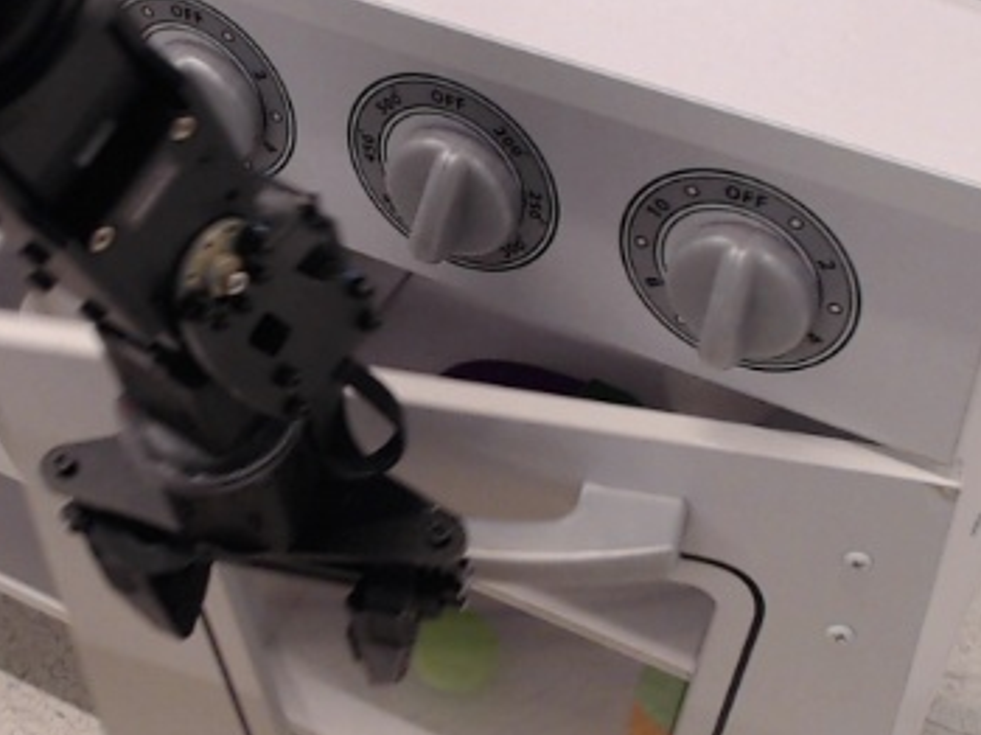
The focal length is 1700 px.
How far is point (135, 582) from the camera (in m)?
0.422
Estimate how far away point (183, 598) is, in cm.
44.5
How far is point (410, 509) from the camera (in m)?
0.391
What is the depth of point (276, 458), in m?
0.352
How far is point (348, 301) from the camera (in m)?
0.340
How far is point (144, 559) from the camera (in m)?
0.413
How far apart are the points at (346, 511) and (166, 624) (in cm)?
8.0
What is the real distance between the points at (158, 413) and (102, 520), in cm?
7.4
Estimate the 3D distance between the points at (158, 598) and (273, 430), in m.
0.094
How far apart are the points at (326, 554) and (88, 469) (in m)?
0.063
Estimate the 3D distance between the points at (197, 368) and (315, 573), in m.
0.100
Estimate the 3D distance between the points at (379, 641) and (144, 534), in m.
0.063
